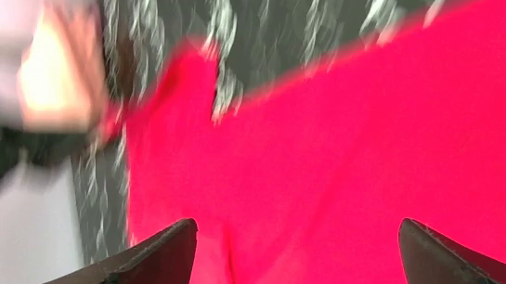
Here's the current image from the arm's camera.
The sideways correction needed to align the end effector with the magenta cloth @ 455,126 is 0.114 m right.
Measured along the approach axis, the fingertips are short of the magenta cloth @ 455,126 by 0.117 m.
